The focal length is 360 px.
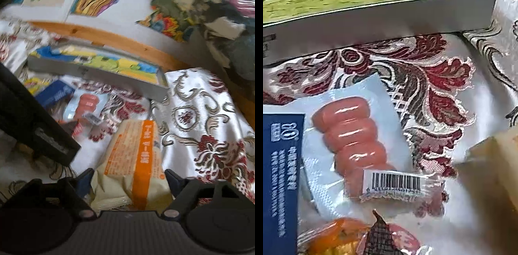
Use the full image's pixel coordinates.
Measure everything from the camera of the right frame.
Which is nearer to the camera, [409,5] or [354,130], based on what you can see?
[354,130]

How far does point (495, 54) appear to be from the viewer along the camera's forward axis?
267 millimetres

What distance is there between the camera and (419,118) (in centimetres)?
23.3

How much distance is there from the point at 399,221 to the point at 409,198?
0.047 ft

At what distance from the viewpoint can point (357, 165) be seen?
20.7cm

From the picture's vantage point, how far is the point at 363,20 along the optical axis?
0.247 meters

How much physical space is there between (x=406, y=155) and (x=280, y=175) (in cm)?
8.1

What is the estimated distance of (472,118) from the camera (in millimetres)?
247

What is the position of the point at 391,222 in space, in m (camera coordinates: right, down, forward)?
(0.001, 0.052, 0.196)

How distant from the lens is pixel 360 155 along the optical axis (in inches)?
8.24

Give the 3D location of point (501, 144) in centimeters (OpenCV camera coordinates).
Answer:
(5.9, 0.8, 18.7)

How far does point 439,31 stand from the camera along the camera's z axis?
278 mm

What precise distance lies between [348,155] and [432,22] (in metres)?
0.127

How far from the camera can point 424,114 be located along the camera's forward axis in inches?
9.23

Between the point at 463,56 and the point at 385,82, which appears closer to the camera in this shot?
the point at 385,82

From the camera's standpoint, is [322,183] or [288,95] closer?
[322,183]

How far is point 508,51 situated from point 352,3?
0.136 metres
